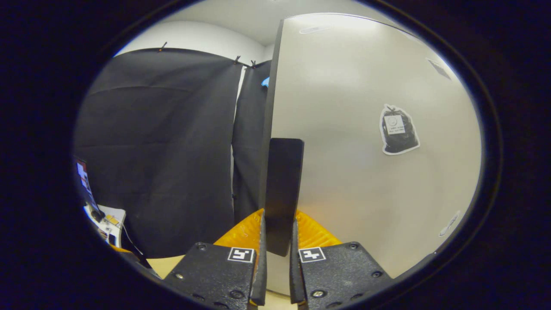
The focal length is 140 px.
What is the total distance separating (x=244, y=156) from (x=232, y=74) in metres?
0.812

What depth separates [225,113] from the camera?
0.959m

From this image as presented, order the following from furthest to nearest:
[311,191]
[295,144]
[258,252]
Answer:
[311,191]
[295,144]
[258,252]

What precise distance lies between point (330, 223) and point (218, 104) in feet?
3.443

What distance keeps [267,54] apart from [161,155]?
5.693ft

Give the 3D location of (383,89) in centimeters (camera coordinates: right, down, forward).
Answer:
(11.3, -8.4, 9.6)

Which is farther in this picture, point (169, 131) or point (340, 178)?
point (169, 131)

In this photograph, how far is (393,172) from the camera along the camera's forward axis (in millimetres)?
100

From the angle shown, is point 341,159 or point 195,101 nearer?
point 341,159

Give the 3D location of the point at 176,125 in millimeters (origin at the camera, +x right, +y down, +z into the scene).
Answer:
(-648, -240, 696)

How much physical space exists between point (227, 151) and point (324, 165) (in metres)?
0.962

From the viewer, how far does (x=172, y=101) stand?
67.8 cm

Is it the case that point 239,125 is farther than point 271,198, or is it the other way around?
point 239,125

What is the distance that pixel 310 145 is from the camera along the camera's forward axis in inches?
6.05

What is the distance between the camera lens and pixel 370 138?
0.373 feet

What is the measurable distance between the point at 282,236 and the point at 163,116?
3.468 ft

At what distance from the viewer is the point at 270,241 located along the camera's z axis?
124mm

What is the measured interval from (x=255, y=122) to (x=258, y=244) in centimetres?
93.0

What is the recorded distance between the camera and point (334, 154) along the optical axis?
137 mm

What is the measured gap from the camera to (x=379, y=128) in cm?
10.7

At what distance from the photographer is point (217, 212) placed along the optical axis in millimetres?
881

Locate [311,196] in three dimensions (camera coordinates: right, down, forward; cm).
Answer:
(4.0, 5.0, 15.3)

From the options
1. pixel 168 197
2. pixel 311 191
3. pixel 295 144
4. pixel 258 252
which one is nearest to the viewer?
pixel 258 252
